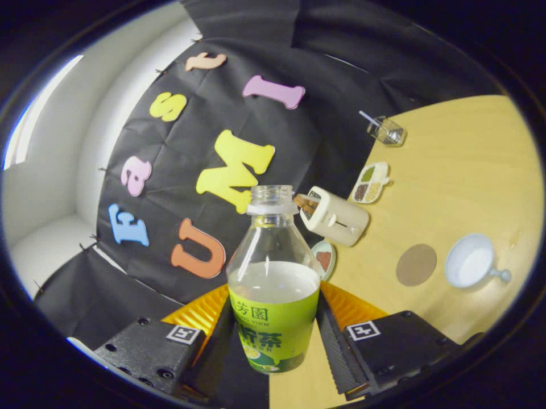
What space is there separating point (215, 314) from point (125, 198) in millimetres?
1057

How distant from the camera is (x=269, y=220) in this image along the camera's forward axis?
0.10 metres

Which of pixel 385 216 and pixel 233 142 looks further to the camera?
pixel 233 142

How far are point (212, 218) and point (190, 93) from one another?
2.460 ft

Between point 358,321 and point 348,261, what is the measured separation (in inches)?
19.46

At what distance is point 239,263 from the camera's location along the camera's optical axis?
0.330 feet

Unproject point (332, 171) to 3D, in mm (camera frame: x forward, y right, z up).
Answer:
(725, 247, 159)

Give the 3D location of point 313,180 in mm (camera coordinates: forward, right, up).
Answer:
(735, 164, 111)

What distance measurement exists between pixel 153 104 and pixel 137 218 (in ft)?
2.43

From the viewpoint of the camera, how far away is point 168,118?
71.5 cm

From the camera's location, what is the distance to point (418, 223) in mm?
314

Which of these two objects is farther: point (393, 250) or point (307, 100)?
point (307, 100)

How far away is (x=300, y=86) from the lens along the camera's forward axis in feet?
2.15

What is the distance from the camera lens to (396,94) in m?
0.61

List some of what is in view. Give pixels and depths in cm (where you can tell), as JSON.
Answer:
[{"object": "white cup", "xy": [471, 261]}, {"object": "round brown coaster", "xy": [416, 264], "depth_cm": 26.3}, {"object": "small dish", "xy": [324, 258]}, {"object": "straw", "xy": [369, 118]}, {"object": "wooden table", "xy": [469, 170]}, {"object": "cream toaster", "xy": [335, 216], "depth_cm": 46.3}]

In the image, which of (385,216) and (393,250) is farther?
(385,216)

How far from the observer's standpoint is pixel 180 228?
0.79 metres

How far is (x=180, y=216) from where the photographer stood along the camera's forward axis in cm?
78.0
